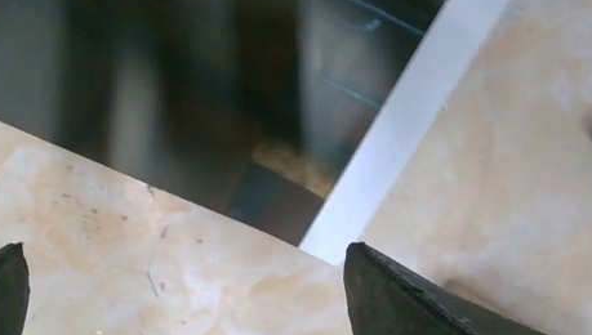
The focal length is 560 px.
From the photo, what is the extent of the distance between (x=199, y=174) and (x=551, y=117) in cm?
11.9

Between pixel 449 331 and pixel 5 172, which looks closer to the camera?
pixel 449 331

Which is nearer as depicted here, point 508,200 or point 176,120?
point 176,120

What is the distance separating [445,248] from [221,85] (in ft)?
0.336

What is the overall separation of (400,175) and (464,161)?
0.022 meters

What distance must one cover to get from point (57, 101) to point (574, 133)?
173 mm

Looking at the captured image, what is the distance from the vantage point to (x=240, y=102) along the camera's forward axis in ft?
0.597

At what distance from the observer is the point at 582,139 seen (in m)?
0.206

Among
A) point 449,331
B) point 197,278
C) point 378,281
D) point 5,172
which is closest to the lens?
point 449,331

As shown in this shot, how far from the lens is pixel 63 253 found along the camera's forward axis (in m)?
0.196

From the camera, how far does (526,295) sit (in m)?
0.228

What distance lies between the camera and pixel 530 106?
0.651 ft

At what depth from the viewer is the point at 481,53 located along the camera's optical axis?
0.619 ft

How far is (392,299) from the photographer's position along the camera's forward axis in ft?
0.384

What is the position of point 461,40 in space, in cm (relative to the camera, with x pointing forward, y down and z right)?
(18.5, -4.0, 5.0)

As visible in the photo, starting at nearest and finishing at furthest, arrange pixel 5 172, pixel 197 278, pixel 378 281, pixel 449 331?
pixel 449 331 → pixel 378 281 → pixel 5 172 → pixel 197 278

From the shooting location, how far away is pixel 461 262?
0.717ft

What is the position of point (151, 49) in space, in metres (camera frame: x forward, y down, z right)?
(0.171, -0.037, -0.046)

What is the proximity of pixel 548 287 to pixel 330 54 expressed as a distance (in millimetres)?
126

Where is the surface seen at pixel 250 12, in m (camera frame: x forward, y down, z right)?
(0.172, -0.048, -0.014)

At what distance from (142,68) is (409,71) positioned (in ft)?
0.279

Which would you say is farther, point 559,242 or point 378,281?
point 559,242

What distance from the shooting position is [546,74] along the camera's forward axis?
0.639ft
